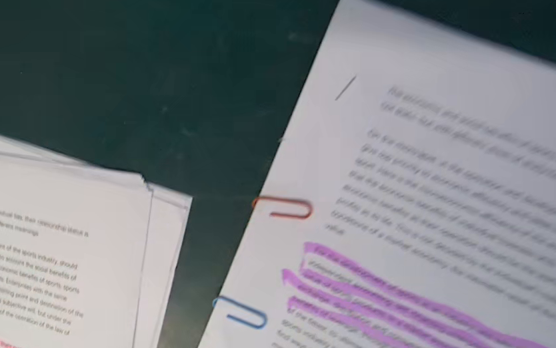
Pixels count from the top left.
Q1. Depth reading at the point at (471,22) (millimetres)?
A1. It's about 220 mm away.

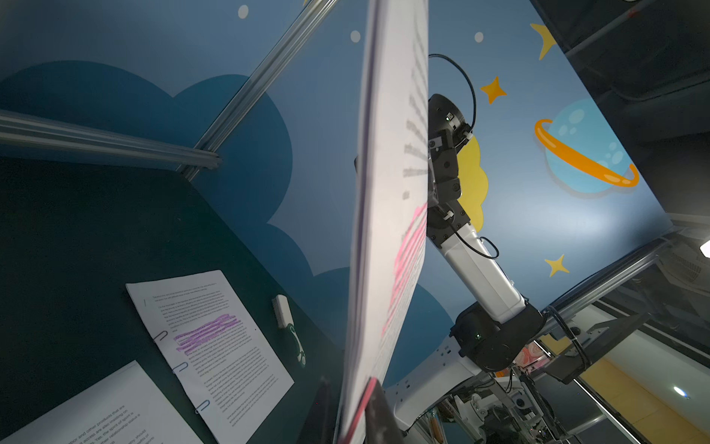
Q2. Depth reading at the point at (191,97) (millimetres)?
A2. It's about 580 mm away.

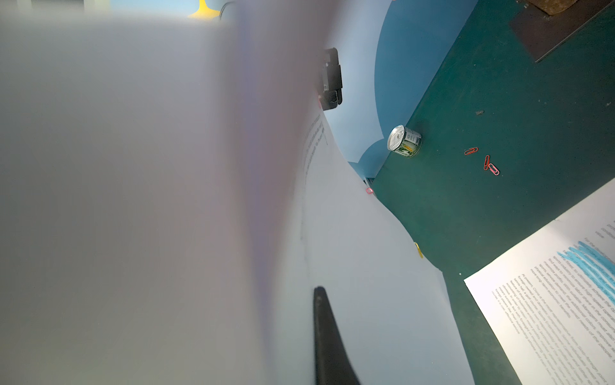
Q3. Depth reading at the point at (291,347) (millimetres)?
A3. It's about 65 mm away.

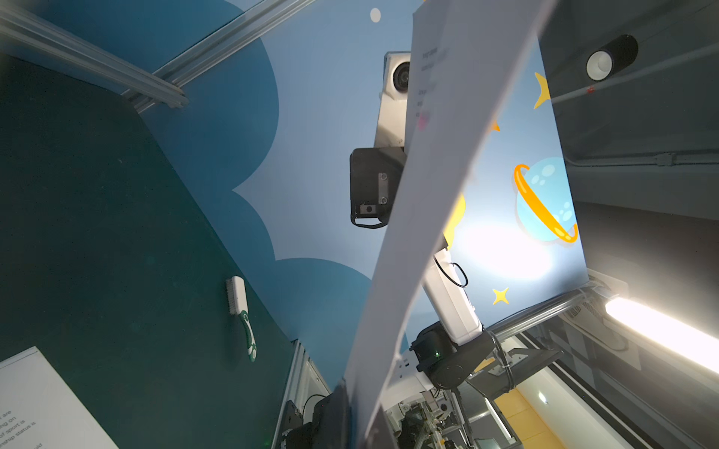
Q4. Depth reading at the point at (363,104) (millimetres)?
A4. It's about 629 mm away.

